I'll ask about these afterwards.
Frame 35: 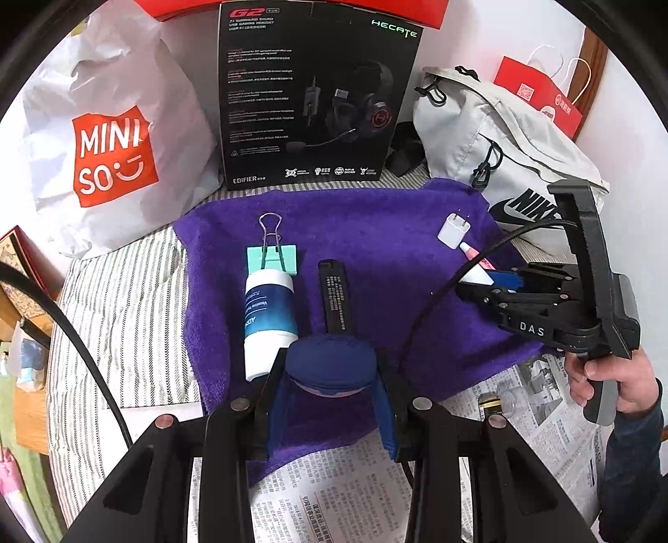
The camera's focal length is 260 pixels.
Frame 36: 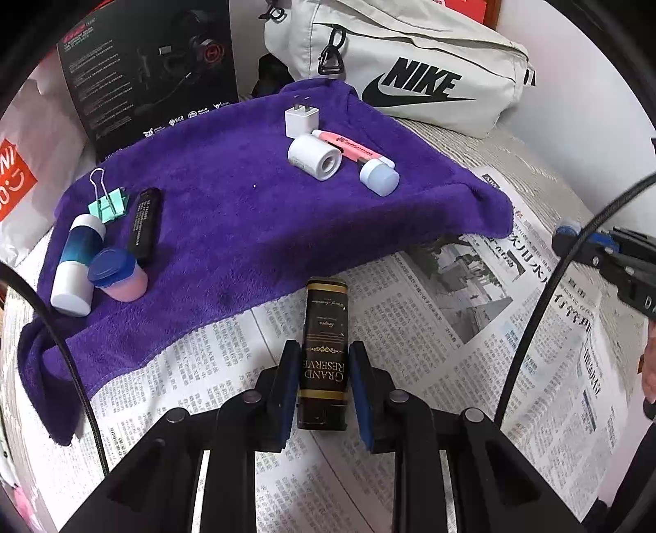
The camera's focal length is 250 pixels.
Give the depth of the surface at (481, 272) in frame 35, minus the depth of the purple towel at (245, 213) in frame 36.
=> 5.3cm
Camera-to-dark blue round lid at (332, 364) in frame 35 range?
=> 9.9cm
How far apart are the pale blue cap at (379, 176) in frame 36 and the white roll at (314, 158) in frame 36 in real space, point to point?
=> 4.7cm
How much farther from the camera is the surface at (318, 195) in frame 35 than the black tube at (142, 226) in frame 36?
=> 9.4cm
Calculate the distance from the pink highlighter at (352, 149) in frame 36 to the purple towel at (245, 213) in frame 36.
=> 10.5cm
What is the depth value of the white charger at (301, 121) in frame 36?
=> 19.6cm
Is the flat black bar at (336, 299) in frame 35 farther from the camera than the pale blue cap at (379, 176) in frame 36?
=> Yes
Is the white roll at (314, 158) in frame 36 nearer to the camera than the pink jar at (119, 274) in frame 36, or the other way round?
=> The pink jar
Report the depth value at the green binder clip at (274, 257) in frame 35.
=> 20.8cm
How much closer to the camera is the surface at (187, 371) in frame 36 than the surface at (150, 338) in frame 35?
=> 5.5cm
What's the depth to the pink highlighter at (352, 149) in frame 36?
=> 18.9cm
